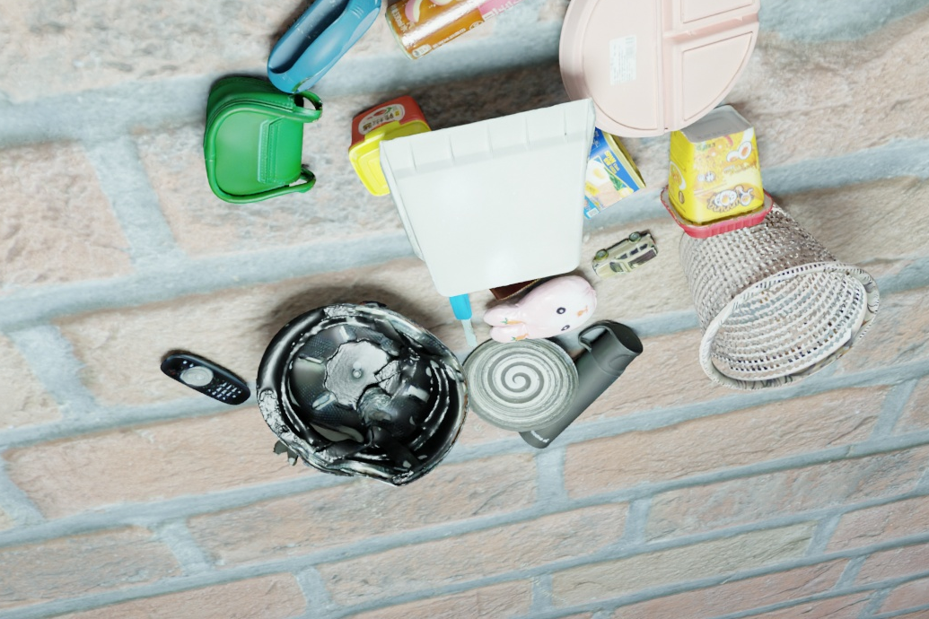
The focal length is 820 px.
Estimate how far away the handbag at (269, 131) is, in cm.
86.9
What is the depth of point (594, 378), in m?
1.250
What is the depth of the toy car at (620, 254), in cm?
111.9
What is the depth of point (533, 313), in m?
1.123
